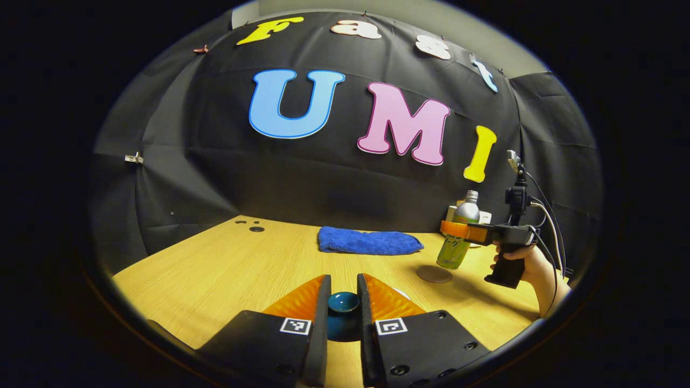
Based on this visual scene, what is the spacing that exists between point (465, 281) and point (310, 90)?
807 mm

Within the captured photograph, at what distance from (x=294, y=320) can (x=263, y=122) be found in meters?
0.616

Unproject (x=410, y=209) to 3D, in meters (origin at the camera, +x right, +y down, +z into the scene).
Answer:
(0.279, 0.048, 0.694)

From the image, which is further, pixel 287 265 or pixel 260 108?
pixel 260 108

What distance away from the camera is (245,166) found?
0.550m

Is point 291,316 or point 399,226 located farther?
point 399,226

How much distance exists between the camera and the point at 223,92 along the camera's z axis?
41.2 cm

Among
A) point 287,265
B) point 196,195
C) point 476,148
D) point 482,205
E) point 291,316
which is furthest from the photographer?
point 482,205

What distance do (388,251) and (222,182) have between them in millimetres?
660

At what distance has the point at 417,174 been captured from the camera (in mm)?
640

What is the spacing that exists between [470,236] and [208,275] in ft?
1.659

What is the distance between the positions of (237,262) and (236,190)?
1.252 ft

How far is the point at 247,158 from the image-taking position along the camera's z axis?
1.772 ft

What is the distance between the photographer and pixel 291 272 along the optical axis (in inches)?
12.83

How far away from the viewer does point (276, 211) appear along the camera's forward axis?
2.100 feet

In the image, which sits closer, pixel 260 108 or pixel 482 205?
pixel 260 108

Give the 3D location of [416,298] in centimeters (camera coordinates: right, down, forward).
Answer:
(13.9, 21.6, 26.1)

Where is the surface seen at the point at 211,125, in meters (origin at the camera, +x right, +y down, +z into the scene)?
(-0.503, -0.317, 0.448)

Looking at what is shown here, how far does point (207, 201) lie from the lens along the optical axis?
0.537 metres

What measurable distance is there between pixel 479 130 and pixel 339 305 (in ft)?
3.074

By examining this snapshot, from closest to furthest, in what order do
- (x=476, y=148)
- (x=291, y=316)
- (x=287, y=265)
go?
1. (x=291, y=316)
2. (x=287, y=265)
3. (x=476, y=148)

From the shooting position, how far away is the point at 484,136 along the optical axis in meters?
0.589

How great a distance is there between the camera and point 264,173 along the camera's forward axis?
1.888 feet
